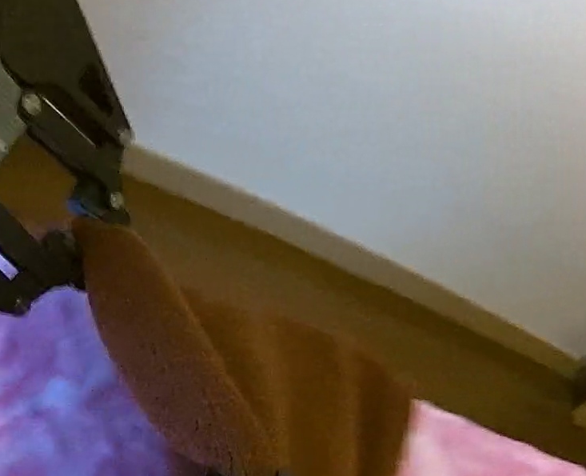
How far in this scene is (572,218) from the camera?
1.123 m

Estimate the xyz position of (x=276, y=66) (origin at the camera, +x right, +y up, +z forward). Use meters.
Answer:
(-0.026, 0.298, 1.007)

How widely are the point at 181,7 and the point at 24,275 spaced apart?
863 mm

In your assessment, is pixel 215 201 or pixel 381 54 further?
pixel 215 201

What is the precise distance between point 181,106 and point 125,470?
0.873 metres

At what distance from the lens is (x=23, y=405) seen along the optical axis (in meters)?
0.297

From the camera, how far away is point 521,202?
111.9 cm

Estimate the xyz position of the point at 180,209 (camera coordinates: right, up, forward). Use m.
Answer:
(-0.228, 0.061, 1.203)

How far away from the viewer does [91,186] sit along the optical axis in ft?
0.728

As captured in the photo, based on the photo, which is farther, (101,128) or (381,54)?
(381,54)

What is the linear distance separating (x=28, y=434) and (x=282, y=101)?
2.785 feet

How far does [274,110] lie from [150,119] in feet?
0.772

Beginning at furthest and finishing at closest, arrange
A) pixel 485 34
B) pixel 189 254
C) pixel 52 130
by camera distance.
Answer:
pixel 189 254, pixel 485 34, pixel 52 130

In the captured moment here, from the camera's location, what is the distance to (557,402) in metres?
1.377

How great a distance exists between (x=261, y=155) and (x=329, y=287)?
324 mm

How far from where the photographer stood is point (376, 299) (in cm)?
130.8

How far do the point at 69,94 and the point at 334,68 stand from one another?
848mm

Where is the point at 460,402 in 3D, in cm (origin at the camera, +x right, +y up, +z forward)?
(36.1, -34.2, 120.6)

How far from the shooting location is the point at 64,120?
0.658 ft

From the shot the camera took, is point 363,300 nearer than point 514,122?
No

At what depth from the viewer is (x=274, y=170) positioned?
3.761ft

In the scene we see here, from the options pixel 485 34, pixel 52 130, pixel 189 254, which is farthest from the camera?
pixel 189 254

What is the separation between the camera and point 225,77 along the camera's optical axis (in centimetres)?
102.7
